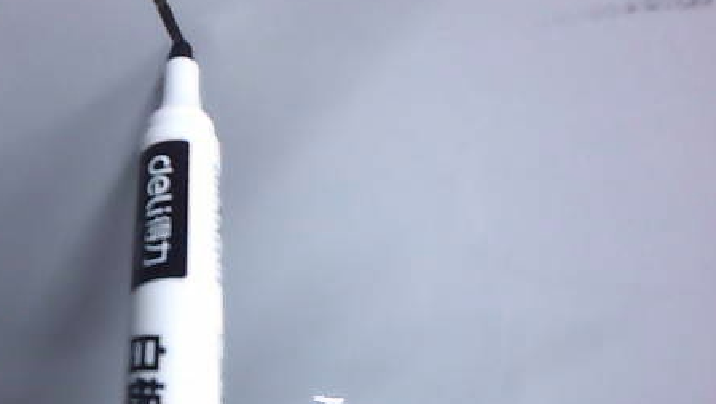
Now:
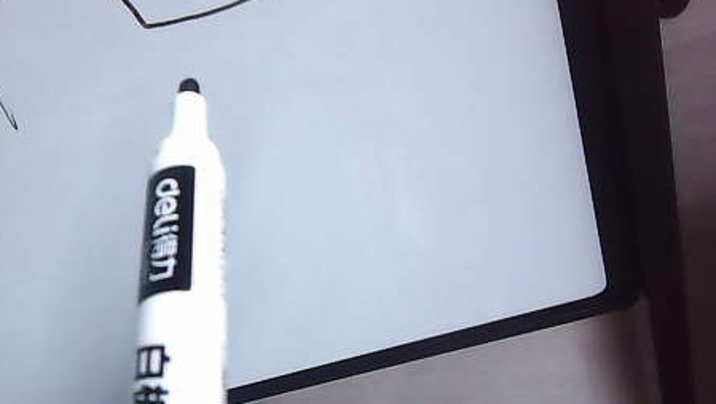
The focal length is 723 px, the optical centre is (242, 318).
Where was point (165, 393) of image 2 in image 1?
moved
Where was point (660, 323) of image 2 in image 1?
out of view
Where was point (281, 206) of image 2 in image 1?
[348, 401]
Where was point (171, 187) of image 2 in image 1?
moved
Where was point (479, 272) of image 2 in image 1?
out of view
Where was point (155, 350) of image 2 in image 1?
moved
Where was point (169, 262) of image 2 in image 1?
moved
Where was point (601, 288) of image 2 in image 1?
out of view
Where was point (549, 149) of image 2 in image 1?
out of view
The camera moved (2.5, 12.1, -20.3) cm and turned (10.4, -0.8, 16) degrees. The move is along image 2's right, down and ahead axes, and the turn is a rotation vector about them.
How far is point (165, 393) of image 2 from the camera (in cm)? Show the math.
Same point in image 1: it moved, so can't triangulate
Depth ~ 10.6 cm
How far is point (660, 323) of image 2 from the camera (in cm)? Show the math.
Same point in image 1: out of view, so can't triangulate
Depth ~ 44.8 cm
